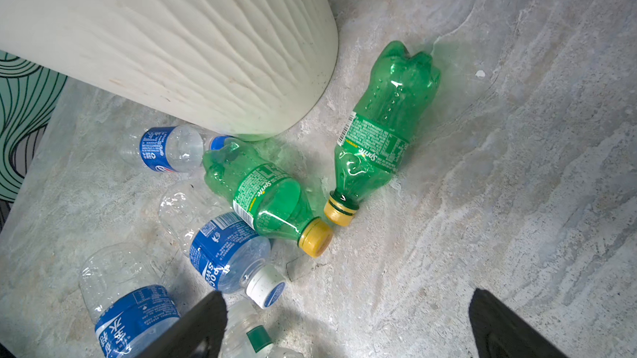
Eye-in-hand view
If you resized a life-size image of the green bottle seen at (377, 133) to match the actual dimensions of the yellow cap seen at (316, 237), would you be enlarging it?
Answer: no
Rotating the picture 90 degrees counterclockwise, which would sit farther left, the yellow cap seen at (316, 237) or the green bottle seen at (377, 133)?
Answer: the green bottle
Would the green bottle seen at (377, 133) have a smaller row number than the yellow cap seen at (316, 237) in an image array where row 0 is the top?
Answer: yes
